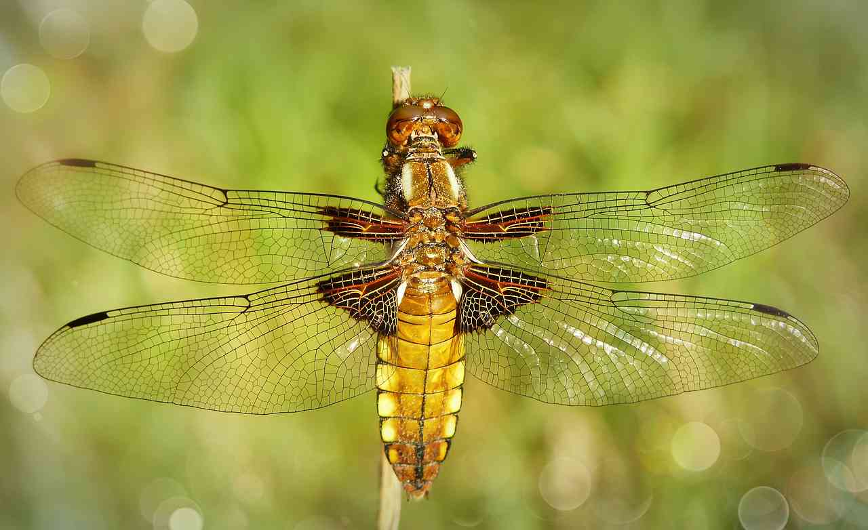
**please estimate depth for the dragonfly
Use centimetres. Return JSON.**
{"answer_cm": 6.2}

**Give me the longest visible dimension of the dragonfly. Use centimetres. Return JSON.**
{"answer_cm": 6.9}

